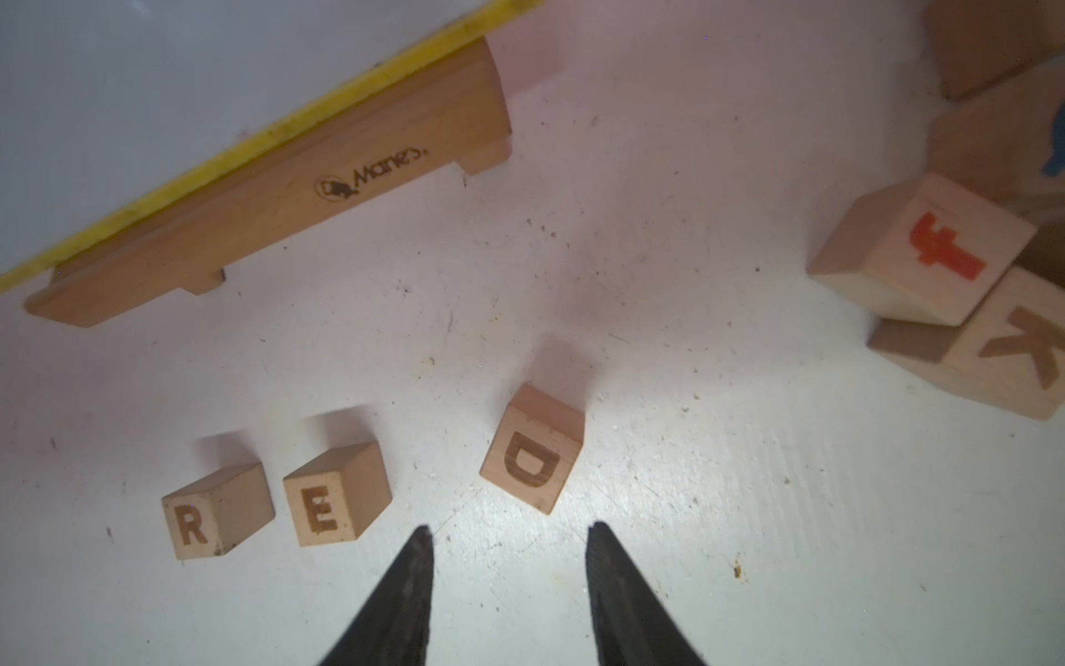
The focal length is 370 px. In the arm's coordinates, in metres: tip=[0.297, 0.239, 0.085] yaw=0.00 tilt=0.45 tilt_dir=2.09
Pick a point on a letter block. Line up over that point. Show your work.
Letter block: pixel (538, 442)
Where the gripper would land: (546, 470)
Gap right in the image ≈ -0.003 m
Gap up in the image ≈ 0.009 m
Image right, in the arm's axes = (cos(yaw), sin(yaw)) = (cos(0.00), sin(0.00)) = (1.000, 0.000)
Image up, in the arm's axes = (-sin(yaw), cos(yaw)) = (0.000, 1.000)
Move = gap right × image right + gap up × image up = -0.003 × (1.000, 0.000) + 0.009 × (0.000, 1.000) = (-0.003, 0.009) m
New position = tip + move = (0.297, 0.239) + (-0.003, 0.009) = (0.294, 0.248) m
Length of the move = √((-0.003)² + 0.009²) = 0.009 m
Lined up to begin with (within 0.02 m)? 0.009 < 0.02, so yes
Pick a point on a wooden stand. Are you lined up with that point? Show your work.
Wooden stand: pixel (438, 119)
Where the gripper would land: (546, 470)
Gap right in the image ≈ -0.031 m
Gap up in the image ≈ 0.109 m
Image right, in the arm's axes = (cos(yaw), sin(yaw)) = (cos(0.00), sin(0.00)) = (1.000, 0.000)
Image up, in the arm's axes = (-sin(yaw), cos(yaw)) = (0.000, 1.000)
Move = gap right × image right + gap up × image up = -0.031 × (1.000, 0.000) + 0.109 × (0.000, 1.000) = (-0.031, 0.109) m
New position = tip + move = (0.297, 0.239) + (-0.031, 0.109) = (0.266, 0.348) m
Length of the move = √((-0.031)² + 0.109²) = 0.113 m
Lined up (within 0.02 m)? 0.113 ≥ 0.02, so no
